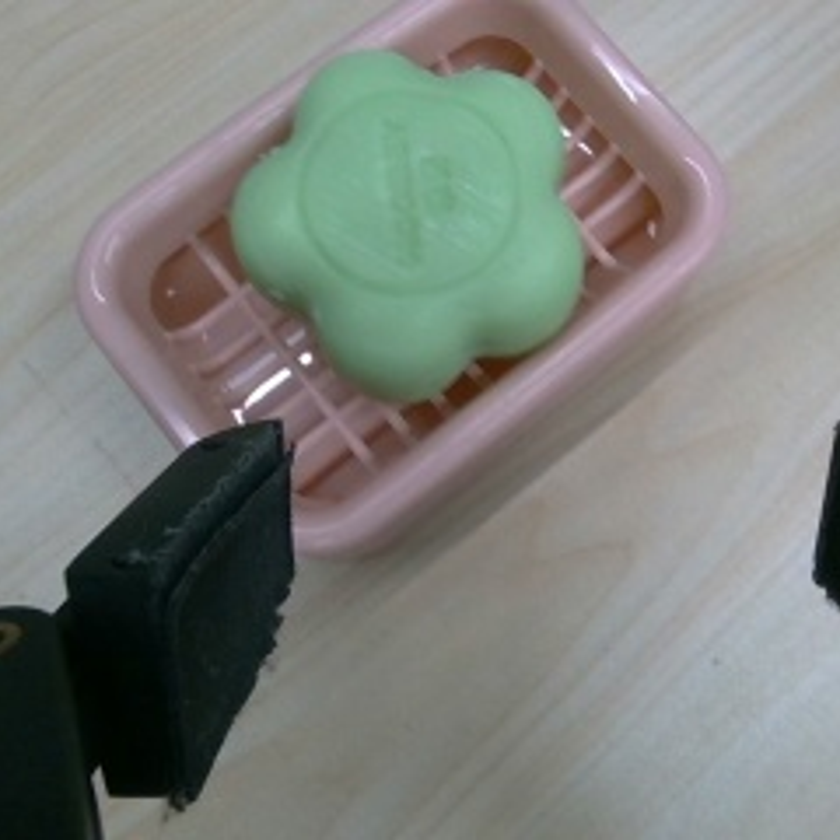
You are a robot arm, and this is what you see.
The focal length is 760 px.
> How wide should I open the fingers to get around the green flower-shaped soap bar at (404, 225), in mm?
I'd estimate 63 mm.
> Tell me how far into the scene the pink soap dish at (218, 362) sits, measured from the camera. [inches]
I'd say 7 in.
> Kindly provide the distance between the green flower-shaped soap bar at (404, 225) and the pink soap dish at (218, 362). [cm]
Around 6 cm, point to point.
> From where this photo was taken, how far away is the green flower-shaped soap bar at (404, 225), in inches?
It's about 5 in away.
